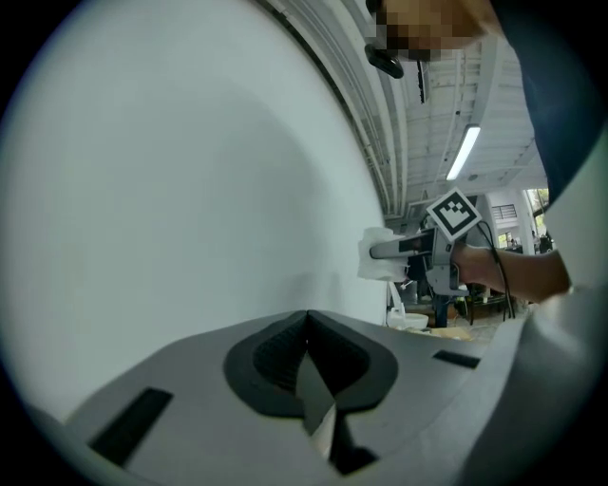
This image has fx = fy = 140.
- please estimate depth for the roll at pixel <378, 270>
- The z-distance from the camera to the roll at pixel <378, 270> is 23.9 centimetres.
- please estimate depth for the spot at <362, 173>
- The z-distance from the camera to the spot at <362, 173> is 106.2 centimetres.
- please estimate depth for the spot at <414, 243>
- The z-distance from the camera to the spot at <414, 243> is 19.6 centimetres.
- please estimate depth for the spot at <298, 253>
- The z-distance from the camera to the spot at <298, 253> is 24.2 centimetres.
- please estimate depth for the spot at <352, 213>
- The z-distance from the camera to the spot at <352, 213> is 59.6 centimetres.
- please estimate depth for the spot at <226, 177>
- The z-distance from the camera to the spot at <226, 177> is 14.3 centimetres.
